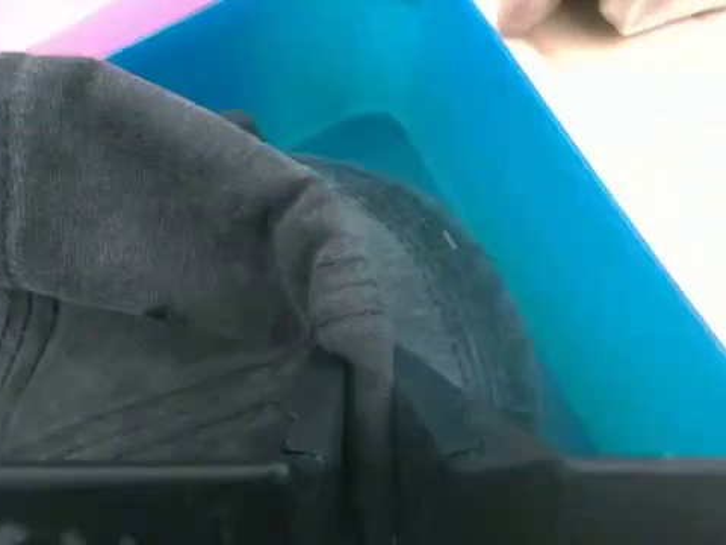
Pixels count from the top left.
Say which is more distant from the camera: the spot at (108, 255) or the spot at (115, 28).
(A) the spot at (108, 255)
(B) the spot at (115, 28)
B
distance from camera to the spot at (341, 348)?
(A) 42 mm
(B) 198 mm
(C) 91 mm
C
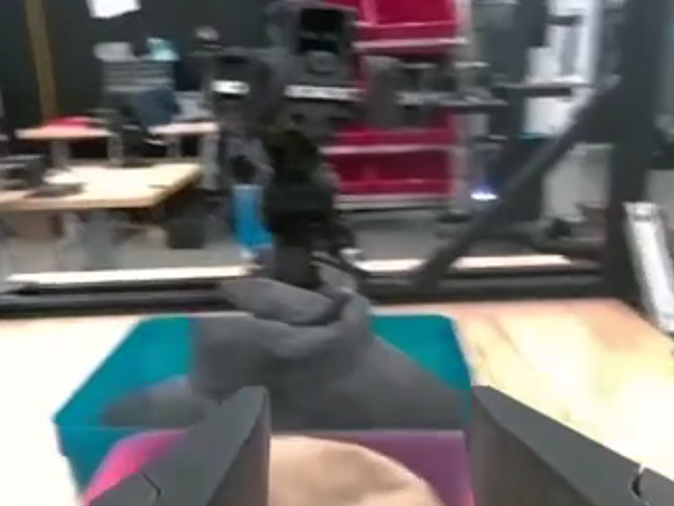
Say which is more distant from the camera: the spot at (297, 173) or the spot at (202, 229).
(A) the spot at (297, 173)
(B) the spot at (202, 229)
B
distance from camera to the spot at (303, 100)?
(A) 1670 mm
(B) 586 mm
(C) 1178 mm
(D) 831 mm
B
